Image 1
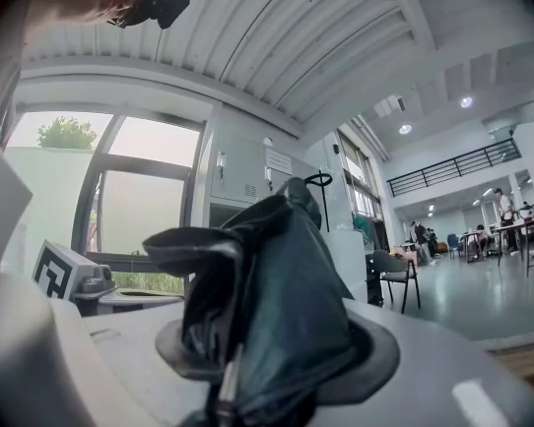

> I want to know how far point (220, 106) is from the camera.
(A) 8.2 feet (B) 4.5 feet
(B) 4.5 feet
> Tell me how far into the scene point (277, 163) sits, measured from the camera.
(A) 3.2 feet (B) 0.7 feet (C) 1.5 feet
(A) 3.2 feet
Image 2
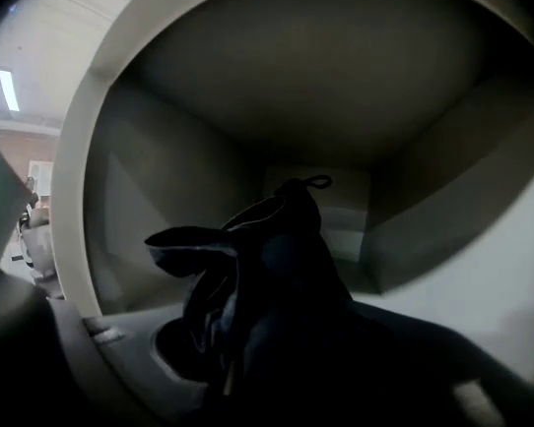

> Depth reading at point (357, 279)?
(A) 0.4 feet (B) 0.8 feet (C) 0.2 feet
(B) 0.8 feet
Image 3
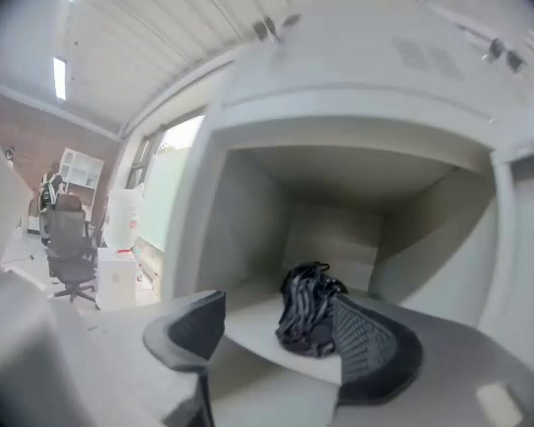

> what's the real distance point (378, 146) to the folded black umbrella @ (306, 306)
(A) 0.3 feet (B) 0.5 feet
(B) 0.5 feet
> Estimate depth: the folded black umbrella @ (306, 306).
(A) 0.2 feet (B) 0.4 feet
(B) 0.4 feet
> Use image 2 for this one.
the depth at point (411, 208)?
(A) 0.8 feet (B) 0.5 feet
(B) 0.5 feet
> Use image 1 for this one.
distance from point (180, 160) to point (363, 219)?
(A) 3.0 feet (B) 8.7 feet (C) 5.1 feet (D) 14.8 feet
(B) 8.7 feet
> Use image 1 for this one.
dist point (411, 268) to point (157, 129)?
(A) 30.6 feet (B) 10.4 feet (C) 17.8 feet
(B) 10.4 feet
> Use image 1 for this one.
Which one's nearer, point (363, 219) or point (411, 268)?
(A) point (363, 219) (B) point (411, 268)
(B) point (411, 268)
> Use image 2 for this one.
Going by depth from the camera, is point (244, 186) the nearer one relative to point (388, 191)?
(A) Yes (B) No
(B) No
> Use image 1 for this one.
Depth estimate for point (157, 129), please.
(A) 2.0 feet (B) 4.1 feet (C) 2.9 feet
(B) 4.1 feet
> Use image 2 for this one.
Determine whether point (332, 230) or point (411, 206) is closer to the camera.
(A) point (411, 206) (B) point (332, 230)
(A) point (411, 206)
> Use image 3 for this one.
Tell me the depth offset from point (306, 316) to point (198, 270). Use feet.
0.1 feet
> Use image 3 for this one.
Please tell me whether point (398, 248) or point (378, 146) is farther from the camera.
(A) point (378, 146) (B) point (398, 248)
(B) point (398, 248)
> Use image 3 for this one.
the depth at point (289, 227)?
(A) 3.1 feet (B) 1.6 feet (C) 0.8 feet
(B) 1.6 feet
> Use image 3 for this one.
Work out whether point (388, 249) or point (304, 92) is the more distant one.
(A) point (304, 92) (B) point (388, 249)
(B) point (388, 249)
